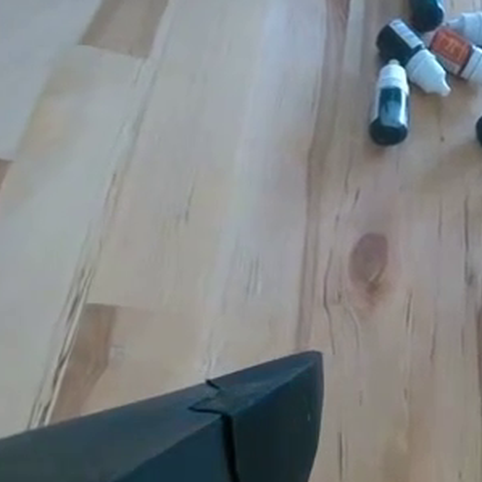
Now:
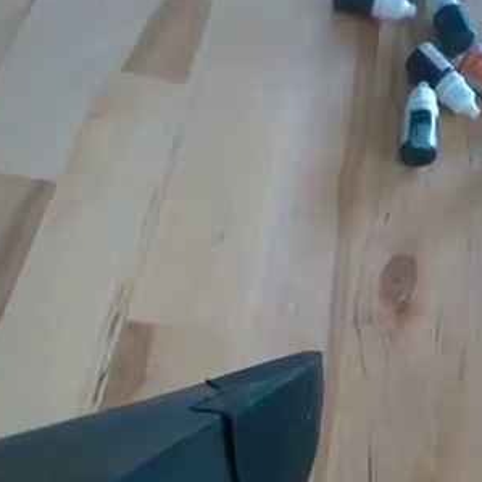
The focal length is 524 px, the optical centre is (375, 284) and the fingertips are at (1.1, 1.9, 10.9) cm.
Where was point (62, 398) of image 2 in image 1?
[21, 385]
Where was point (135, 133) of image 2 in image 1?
[94, 109]
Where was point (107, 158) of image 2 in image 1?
[64, 135]
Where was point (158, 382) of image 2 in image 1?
[122, 367]
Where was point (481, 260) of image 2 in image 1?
[452, 239]
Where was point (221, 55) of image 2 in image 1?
[186, 28]
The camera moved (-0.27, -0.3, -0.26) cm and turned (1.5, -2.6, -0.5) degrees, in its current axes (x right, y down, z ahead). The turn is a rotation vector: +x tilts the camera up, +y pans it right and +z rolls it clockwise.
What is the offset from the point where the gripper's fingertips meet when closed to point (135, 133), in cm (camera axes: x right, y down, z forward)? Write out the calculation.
In image 1: (94, 109)
Lens distortion: small
Corrected for the turn = (94, 109) rotated by (-1.5, 2.6, 0.5) degrees = (127, 126)
Parallax in x = 127 - 135 = -8 px, too small to triangulate
Estimated depth ≈ 24.3 cm
Right of the camera ≈ -11.3 cm
Down from the camera ≈ -7.0 cm
From the fingertips = (right, down, depth) - fingertips = (-11.3, -7.0, 24.3) - (1.1, 1.9, 10.9) = (-12.4, -8.9, 13.4) cm
Between the fingers? no
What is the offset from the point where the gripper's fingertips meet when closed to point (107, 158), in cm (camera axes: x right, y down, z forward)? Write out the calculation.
In image 1: (64, 135)
Lens distortion: small
Corrected for the turn = (64, 135) rotated by (-1.5, 2.6, 0.5) degrees = (99, 151)
Parallax in x = 99 - 107 = -8 px, too small to triangulate
Estimated depth ≈ 23.4 cm
Right of the camera ≈ -12.1 cm
Down from the camera ≈ -5.7 cm
From the fingertips = (right, down, depth) - fingertips = (-12.1, -5.7, 23.4) - (1.1, 1.9, 10.9) = (-13.2, -7.6, 12.5) cm
Between the fingers? no
